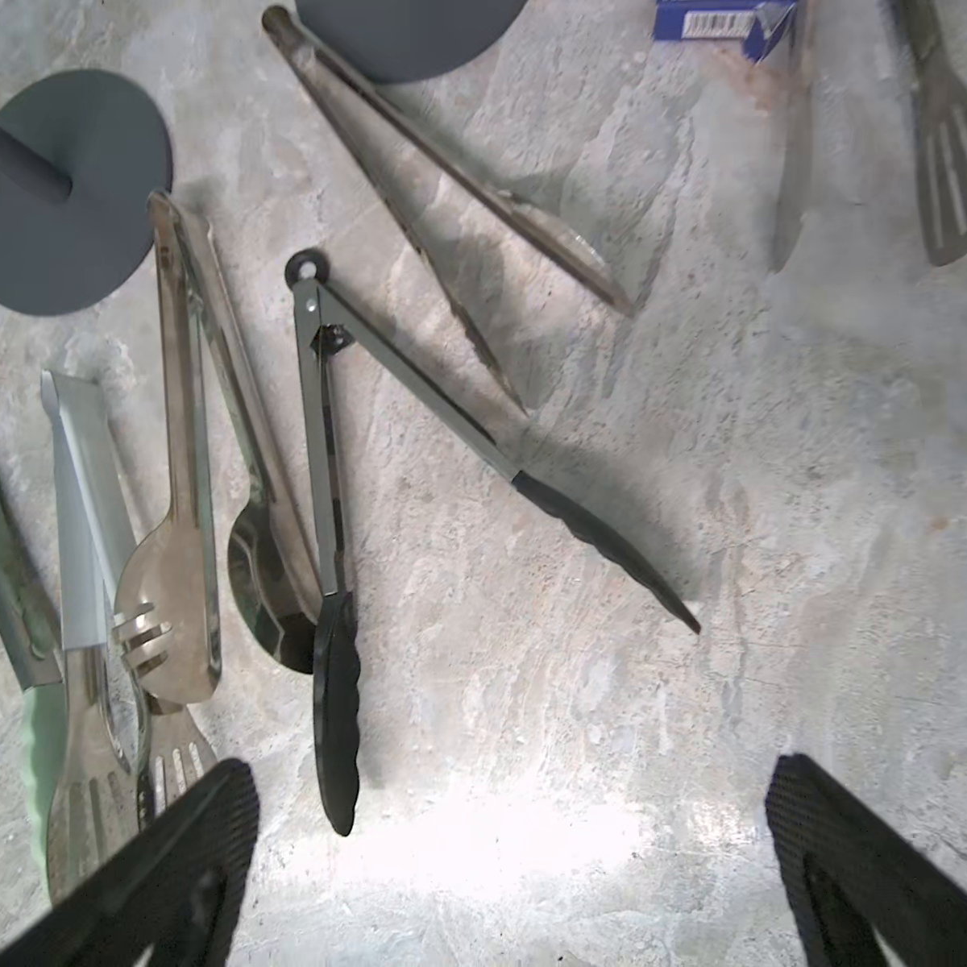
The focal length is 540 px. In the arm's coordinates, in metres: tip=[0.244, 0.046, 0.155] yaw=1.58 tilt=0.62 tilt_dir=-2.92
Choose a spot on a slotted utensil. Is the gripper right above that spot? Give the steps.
Slotted utensil: at (952, 167)
Spot straight below the gripper: (554, 649)
Gap right in the picture ≈ 0.177 m
Gap up in the picture ≈ 0.200 m
Picture right, in the arm's axes = (cos(yaw), sin(yaw)) = (cos(1.58), sin(1.58)) = (-0.009, 1.000)
Picture up, in the arm's axes = (-sin(yaw), cos(yaw)) = (-1.000, -0.009)
Move = gap right × picture right + gap up × picture up = 0.177 × (-0.009, 1.000) + 0.200 × (-1.000, -0.009) = (-0.202, 0.175) m
Target = tip + move = (0.244, 0.046) + (-0.202, 0.175) = (0.042, 0.221) m
Distance to move = √((-0.202)² + 0.175²) = 0.267 m
Lined up (within 0.02 m)? 0.267 ≥ 0.02, so no
